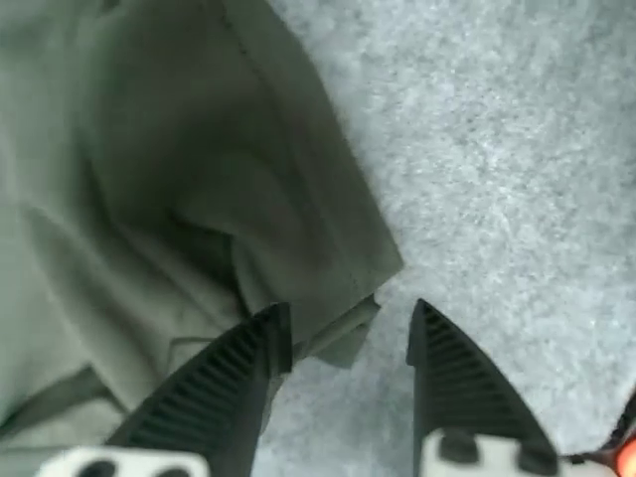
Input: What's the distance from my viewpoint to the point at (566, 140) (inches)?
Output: roughly 4.9 inches
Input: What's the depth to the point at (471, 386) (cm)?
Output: roughly 9.3 centimeters
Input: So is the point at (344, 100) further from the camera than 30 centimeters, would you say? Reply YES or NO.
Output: NO
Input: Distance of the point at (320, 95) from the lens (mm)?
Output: roughly 122 millimeters
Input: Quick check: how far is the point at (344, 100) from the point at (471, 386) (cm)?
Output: roughly 7.7 centimeters
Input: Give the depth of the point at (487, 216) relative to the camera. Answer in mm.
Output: roughly 136 millimeters
